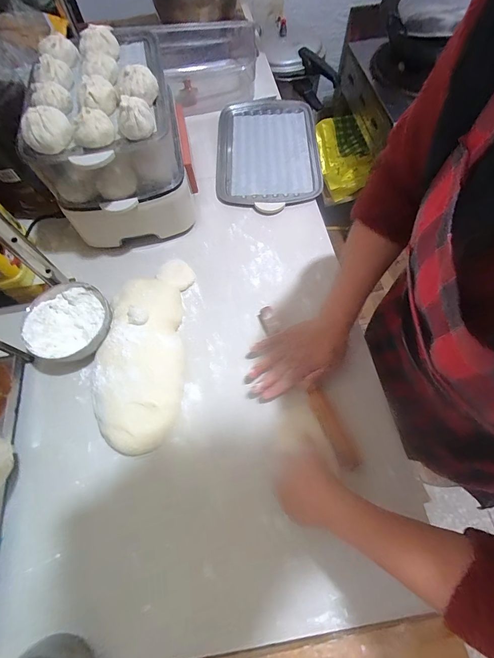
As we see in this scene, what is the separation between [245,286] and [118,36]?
0.563 m

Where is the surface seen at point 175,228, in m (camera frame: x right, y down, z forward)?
(-0.147, -0.207, 0.621)

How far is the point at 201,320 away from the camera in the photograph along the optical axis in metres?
0.548

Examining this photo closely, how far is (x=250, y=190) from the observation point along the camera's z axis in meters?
0.680

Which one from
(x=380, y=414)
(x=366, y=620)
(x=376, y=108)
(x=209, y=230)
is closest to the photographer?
(x=366, y=620)

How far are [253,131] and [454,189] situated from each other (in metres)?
0.721

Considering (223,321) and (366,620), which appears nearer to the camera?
(366,620)

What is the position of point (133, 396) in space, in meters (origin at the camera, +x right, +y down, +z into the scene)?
(-0.170, 0.101, 0.463)

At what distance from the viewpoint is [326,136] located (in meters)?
1.437

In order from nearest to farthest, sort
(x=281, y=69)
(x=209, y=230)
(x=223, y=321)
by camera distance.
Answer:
(x=223, y=321), (x=209, y=230), (x=281, y=69)

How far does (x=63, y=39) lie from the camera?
58.2 cm

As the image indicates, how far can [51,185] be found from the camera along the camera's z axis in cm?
50.6

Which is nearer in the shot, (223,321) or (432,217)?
(432,217)

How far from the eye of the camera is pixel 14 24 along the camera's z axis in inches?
31.30

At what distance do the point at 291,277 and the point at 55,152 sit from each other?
433 millimetres

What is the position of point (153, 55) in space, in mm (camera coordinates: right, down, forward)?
(-206, -600, 650)

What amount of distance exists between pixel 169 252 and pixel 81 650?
23.37 inches

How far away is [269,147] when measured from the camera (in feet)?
2.424

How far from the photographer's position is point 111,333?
506 millimetres

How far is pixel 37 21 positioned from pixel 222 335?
107.0cm

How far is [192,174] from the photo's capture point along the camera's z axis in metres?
0.601

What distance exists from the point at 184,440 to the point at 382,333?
413 millimetres

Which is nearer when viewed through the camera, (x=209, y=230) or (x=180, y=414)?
(x=180, y=414)
